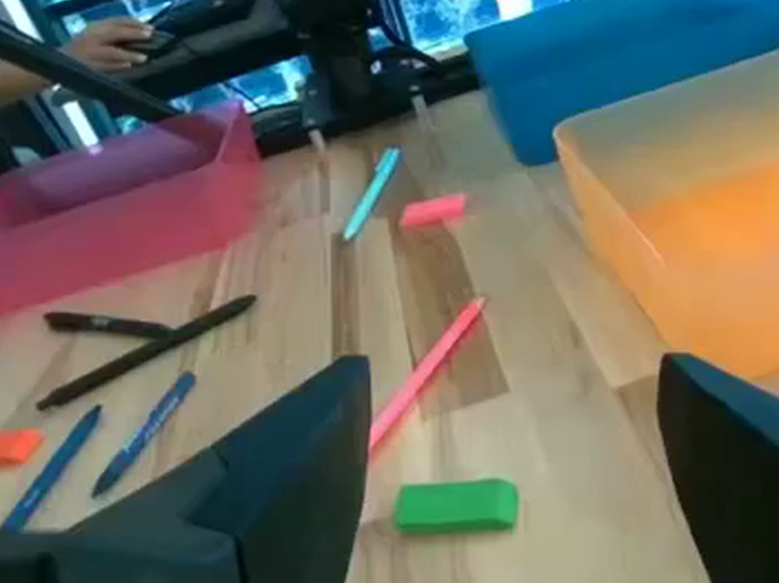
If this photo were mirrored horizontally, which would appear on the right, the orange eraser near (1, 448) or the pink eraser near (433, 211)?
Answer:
the orange eraser
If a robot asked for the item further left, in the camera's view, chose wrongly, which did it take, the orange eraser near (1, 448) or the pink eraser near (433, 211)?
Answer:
the pink eraser
